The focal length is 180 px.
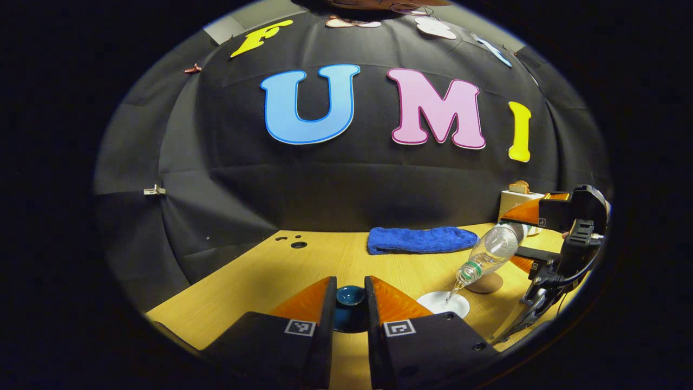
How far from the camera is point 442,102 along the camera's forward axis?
1.282 feet

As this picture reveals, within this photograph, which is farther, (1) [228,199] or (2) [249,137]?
(1) [228,199]

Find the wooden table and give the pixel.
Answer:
(260, 275)

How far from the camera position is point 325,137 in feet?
1.486

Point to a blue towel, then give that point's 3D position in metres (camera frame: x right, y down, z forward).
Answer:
(422, 239), at (0.232, 0.144, 0.477)

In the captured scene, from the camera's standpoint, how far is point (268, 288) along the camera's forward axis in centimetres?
27.8

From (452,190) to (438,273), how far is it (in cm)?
32.1

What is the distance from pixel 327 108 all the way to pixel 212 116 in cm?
46.0

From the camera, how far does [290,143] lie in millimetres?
463

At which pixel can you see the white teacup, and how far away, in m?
(440, 305), 0.202 m

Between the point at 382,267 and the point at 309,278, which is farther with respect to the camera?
the point at 382,267

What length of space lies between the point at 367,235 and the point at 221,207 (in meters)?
0.572

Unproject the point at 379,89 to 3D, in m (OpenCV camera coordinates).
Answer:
(0.096, -0.357, 0.406)

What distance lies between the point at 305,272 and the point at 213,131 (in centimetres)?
63.7

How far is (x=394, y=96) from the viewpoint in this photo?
0.409 metres

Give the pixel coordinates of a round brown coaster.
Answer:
(484, 283)

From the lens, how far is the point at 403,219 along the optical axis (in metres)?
0.555

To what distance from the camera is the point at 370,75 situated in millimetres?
392

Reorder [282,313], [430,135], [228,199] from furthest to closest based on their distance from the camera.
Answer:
[228,199], [430,135], [282,313]

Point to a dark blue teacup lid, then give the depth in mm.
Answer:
(350, 297), 115 mm

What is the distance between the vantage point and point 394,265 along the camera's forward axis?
376 mm

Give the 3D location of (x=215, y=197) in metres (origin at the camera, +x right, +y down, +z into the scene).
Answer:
(-0.511, 0.000, 0.539)

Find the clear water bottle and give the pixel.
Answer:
(487, 252)
